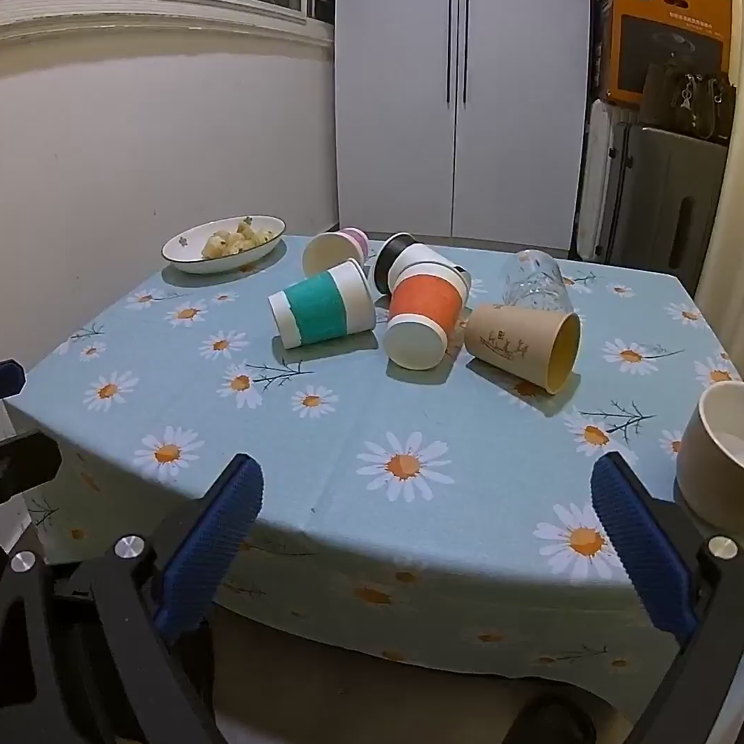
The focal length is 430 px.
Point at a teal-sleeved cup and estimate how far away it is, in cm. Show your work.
Pixel: (325, 306)
Edge pixels: (274, 320), (369, 291)
Size in the image = sqrt((369 - 274)^2 + (320 - 291)^2) = 99 px
True size: about 9.2 cm
Distance = focal length * true size / size in the image = 430 * 9.2 / 99 = 40.0 cm
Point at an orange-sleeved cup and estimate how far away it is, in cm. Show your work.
Pixel: (430, 293)
Edge pixels: (390, 304), (455, 326)
Size in the image = sqrt((455 - 390)^2 + (326 - 304)^2) = 69 px
True size: about 6.0 cm
Distance = focal length * true size / size in the image = 430 * 6.0 / 69 = 37.4 cm
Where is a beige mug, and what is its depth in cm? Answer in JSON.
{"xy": [734, 476], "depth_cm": 19.5}
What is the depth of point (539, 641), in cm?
26.6
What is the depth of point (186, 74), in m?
0.786
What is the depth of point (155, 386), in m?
0.352
